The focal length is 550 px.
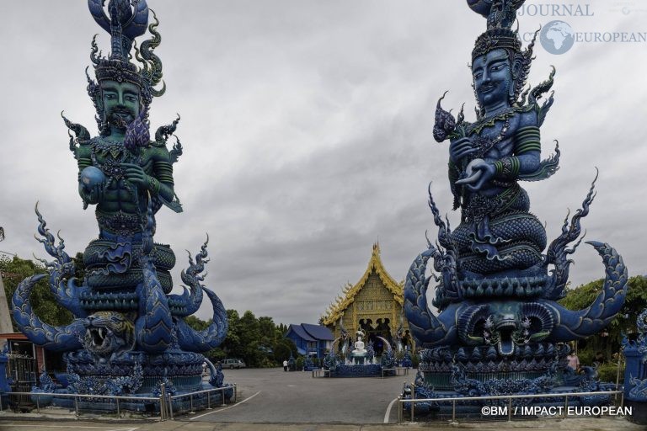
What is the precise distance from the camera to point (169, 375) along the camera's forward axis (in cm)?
1296

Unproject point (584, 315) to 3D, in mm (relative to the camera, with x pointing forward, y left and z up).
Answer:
(11445, -5458, -2090)

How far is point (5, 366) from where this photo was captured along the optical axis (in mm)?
12836

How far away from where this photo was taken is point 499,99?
12445 mm

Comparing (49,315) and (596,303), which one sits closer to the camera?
(596,303)

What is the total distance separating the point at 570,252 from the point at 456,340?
3.21m

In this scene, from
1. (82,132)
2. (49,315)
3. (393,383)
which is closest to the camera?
(82,132)

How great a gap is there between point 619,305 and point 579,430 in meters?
3.25

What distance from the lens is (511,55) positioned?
12391 millimetres

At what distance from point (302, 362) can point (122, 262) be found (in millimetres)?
23896

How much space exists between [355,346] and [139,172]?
1766 centimetres

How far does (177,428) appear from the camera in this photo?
1016 centimetres

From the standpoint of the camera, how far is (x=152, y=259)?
1310cm

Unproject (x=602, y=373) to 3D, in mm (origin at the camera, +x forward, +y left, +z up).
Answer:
(15320, -7825, -4426)

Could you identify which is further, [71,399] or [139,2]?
[139,2]

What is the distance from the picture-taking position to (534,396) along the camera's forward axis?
10.3 metres

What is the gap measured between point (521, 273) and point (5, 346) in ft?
51.5

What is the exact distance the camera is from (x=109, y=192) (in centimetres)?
1352

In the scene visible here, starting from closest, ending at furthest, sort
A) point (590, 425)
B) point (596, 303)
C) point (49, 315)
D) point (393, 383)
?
1. point (590, 425)
2. point (596, 303)
3. point (393, 383)
4. point (49, 315)

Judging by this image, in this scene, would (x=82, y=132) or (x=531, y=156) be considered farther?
(x=82, y=132)

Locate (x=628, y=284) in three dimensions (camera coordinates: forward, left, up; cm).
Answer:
(1909, -1066, -243)

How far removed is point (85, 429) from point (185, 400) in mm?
2490

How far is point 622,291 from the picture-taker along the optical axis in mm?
11336
